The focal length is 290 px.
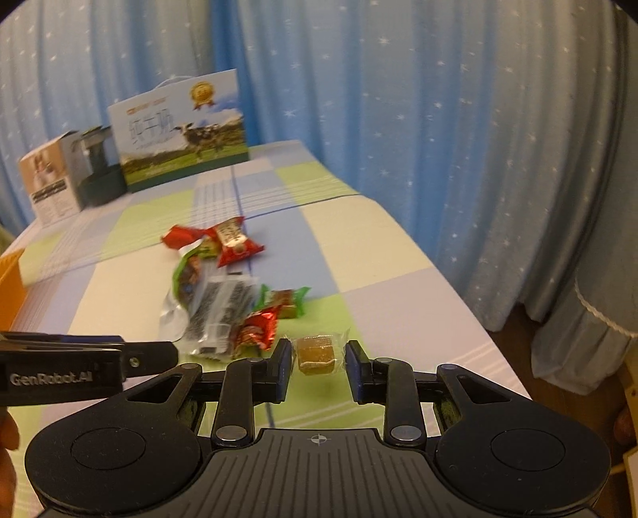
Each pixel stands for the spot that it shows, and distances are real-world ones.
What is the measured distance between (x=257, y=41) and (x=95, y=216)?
0.543 m

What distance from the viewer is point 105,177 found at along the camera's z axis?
0.486m

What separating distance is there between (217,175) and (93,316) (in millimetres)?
368

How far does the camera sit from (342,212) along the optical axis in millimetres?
369

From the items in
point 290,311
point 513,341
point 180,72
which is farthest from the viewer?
point 513,341

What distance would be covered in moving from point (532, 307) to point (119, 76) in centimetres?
177.0

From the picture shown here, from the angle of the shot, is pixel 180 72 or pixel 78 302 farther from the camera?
pixel 180 72

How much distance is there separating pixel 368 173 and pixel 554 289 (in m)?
0.910

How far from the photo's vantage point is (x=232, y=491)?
0.040 meters

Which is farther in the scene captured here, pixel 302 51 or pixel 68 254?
pixel 302 51

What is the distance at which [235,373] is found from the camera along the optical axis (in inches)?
3.38

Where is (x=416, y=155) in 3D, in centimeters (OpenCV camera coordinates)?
(27.1, -32.8, 74.1)

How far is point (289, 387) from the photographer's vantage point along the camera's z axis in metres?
0.191

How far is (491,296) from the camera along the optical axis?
102.4 cm

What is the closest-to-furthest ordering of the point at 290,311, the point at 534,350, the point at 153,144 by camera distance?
the point at 290,311
the point at 153,144
the point at 534,350

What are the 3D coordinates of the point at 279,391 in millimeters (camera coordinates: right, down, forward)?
(-12, 38, 92)

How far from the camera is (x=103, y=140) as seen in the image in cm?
46.0

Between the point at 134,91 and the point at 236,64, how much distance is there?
32.4cm

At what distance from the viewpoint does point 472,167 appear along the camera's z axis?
0.809 m

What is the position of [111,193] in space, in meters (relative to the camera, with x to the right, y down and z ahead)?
(-0.438, -0.176, 0.511)

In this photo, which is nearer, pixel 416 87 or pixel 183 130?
pixel 183 130

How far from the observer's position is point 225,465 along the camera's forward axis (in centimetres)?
4.7

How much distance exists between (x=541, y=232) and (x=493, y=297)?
344mm
